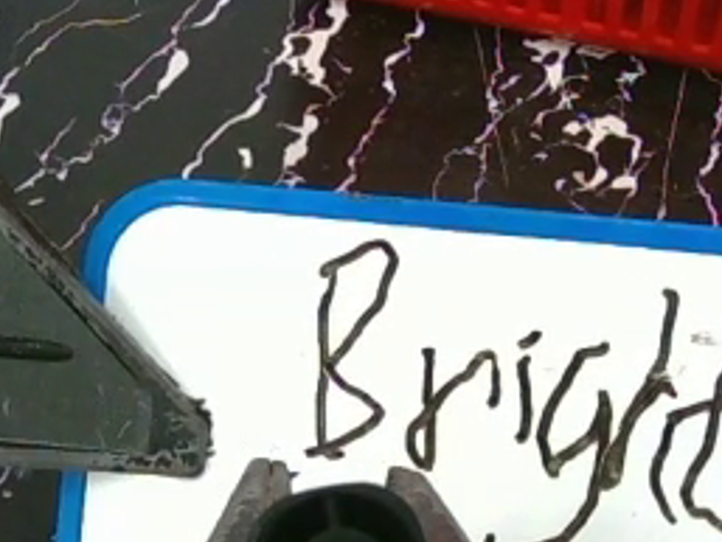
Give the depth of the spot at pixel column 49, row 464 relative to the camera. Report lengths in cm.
About 22.0 centimetres.
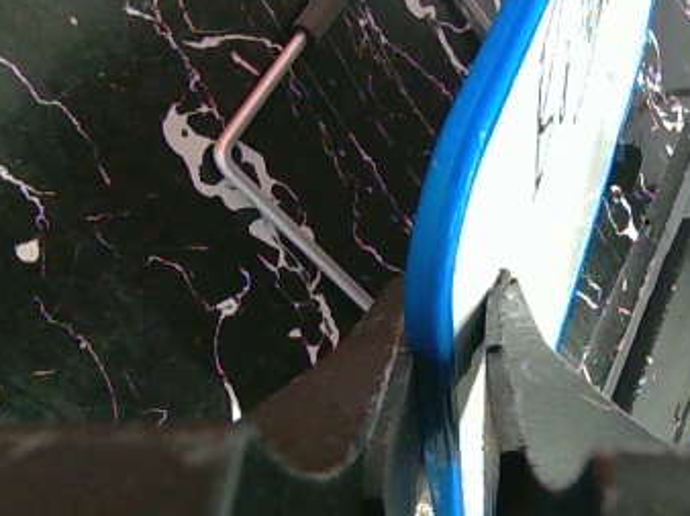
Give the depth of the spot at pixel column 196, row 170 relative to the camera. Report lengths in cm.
About 23.9 centimetres.
